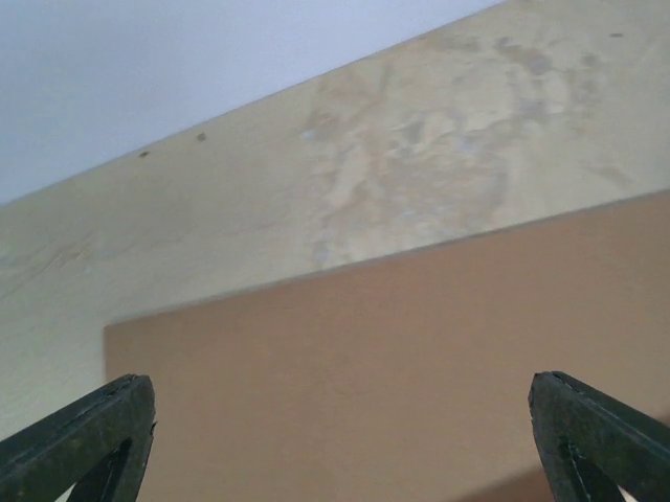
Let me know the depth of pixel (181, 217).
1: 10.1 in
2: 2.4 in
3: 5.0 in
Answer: 1: 10.1 in
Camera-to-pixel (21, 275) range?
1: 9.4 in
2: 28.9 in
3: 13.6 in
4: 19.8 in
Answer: 1: 9.4 in
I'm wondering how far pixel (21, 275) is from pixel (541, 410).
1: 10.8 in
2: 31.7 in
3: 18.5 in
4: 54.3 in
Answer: 1: 10.8 in
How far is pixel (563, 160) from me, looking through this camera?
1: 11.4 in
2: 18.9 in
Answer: 1: 11.4 in
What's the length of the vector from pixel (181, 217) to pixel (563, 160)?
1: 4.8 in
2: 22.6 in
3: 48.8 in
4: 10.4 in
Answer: 4: 10.4 in
